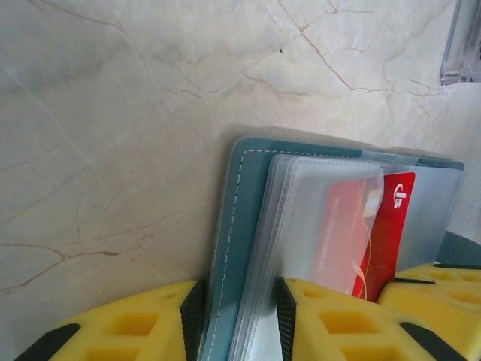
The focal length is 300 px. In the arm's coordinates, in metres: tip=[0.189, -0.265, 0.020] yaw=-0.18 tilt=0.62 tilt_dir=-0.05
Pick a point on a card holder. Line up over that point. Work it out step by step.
Card holder: at (225, 226)
Where the gripper would land: (235, 289)
Gap right in the picture: about -0.003 m
Gap up in the picture: about 0.023 m
Picture right, in the arm's axes = (cos(yaw), sin(yaw)) = (cos(-0.18), sin(-0.18)) = (0.984, -0.179)
Picture up, in the arm's axes = (-sin(yaw), cos(yaw)) = (0.179, 0.984)
Move = gap right * picture right + gap up * picture up = -0.003 * (0.984, -0.179) + 0.023 * (0.179, 0.984) = (0.001, 0.023) m
Goal = tip + move = (0.189, -0.265) + (0.001, 0.023) = (0.190, -0.242) m
Distance to move = sqrt(0.001^2 + 0.023^2) = 0.023 m
Lined up before moving (within 0.02 m)? 0.023 >= 0.02, so no
